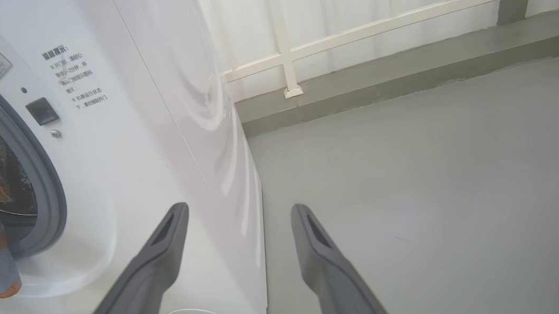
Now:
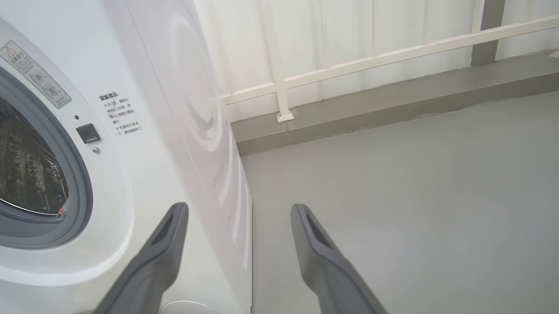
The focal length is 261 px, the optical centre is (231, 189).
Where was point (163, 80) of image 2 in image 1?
[137, 32]
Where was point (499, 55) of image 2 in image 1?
[530, 11]
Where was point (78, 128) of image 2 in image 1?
[29, 106]
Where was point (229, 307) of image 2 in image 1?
[240, 311]
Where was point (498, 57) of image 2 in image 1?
[528, 13]
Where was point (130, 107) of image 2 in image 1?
[87, 67]
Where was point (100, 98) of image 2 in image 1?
[44, 56]
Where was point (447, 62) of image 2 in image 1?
[472, 21]
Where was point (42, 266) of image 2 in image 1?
[24, 275]
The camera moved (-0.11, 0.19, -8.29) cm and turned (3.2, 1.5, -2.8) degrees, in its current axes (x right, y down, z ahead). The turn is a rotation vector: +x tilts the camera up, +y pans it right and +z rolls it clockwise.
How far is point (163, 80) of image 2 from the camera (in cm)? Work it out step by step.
Match in image 1: (137, 32)
Lens distortion: small
With the camera's turn undone = (137, 32) rotated by (-3.2, -1.5, 2.8) degrees = (140, 45)
Parallax in y = 45 − 80 = -35 px
Pixels from centre = 45 − 189 = -144 px
Depth = (focal length × move down − pixels from centre × move ahead) ÷ parallax = (261 × 0.19 − (-144) × (-8.29)) ÷ (-35) = (49.59 − 1193.76) ÷ (-35) = -1144.17 ÷ (-35) = 32.7 cm
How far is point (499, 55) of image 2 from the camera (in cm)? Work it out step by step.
Match in image 1: (530, 11)
Lens distortion: too large to triangulate
Depth by eye ≈ 106.6 cm
